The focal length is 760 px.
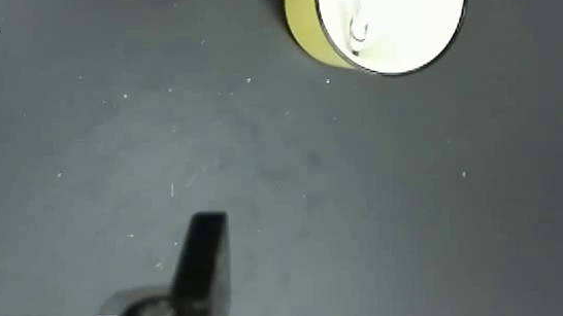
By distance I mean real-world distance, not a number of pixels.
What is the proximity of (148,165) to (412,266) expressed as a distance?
212 millimetres

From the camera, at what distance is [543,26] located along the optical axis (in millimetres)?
569

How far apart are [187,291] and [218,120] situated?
387 millimetres

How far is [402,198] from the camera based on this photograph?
556 millimetres

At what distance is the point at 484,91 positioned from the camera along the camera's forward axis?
56.2 centimetres

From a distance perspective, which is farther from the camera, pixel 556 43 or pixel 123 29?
pixel 556 43

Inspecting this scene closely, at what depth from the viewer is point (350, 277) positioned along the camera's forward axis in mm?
553

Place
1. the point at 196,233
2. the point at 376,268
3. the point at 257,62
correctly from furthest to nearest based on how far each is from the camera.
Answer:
the point at 376,268
the point at 257,62
the point at 196,233

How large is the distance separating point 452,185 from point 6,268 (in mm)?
317

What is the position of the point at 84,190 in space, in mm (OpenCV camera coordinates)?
(-127, 21, 490)

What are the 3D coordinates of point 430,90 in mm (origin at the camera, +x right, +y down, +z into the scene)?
(109, -50, 550)

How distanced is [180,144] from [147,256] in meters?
0.08

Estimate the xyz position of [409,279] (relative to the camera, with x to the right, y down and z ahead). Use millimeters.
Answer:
(96, 91, 567)

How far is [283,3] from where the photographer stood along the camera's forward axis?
50.9cm

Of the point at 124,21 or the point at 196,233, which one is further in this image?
the point at 124,21

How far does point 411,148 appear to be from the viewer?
55.2cm

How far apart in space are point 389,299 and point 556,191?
6.31 inches

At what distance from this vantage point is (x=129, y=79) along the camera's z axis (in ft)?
1.60

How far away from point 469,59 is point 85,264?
30.8 centimetres

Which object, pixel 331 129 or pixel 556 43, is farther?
pixel 556 43

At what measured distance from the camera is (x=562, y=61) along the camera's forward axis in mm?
577

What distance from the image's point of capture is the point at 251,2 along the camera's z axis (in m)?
0.50

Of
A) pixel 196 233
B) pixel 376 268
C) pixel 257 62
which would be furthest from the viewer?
pixel 376 268
